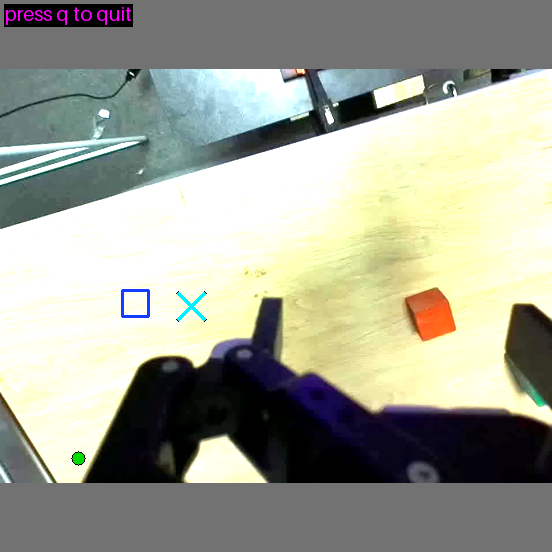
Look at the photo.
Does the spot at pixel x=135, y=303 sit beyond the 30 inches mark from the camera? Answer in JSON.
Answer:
{"value": false}
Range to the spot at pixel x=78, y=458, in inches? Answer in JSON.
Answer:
{"value_in": 21.8}
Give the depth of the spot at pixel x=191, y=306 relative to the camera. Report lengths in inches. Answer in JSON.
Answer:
{"value_in": 18.9}
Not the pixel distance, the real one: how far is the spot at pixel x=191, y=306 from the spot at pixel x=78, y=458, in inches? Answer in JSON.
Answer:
{"value_in": 10.3}
